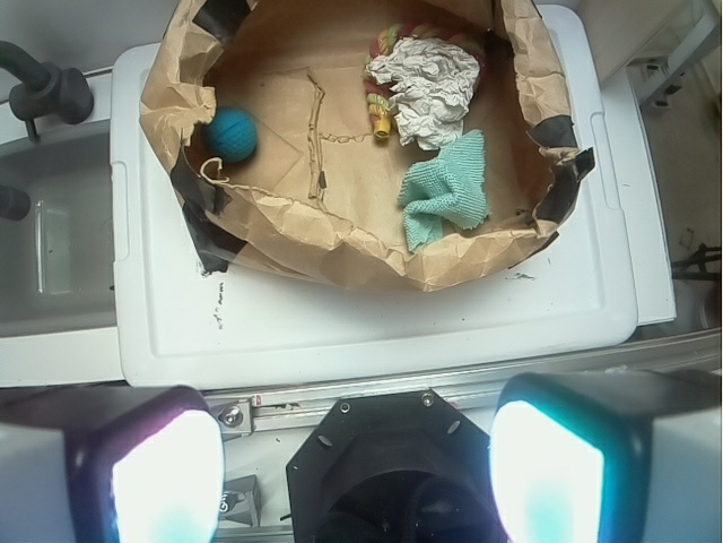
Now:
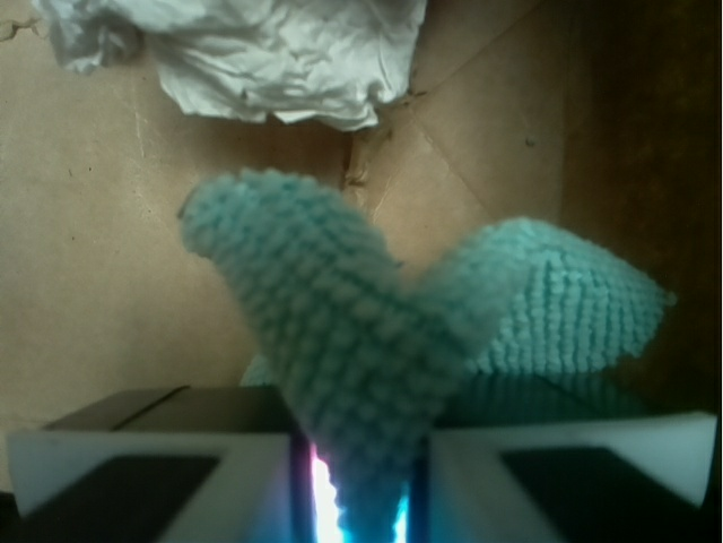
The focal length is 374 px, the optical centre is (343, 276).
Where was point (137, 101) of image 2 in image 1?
[384, 153]
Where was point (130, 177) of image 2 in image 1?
[386, 173]
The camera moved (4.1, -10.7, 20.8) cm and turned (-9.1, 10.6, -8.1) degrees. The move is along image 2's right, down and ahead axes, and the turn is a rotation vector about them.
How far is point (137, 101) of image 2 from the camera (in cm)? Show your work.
In image 1: (384, 153)
Lens distortion: too large to triangulate
Estimated depth ≈ 7.7 cm
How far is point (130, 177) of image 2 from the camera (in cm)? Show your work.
In image 1: (386, 173)
Lens distortion: small
Without the rotation = (386, 173) rotated by (9.1, -10.6, 8.1) degrees = (336, 109)
Shift in x = 336 − 130 = 206 px
Pixels from centre = 336 − 343 = -7 px
Depth = (focal length × move right − pixels from centre × move ahead) ÷ shift = (374 × 4.1 − (-7) × 20.8) ÷ 206 = (1533.4 − (-145.6)) ÷ 206 = 1679 ÷ 206 = 8.2 cm
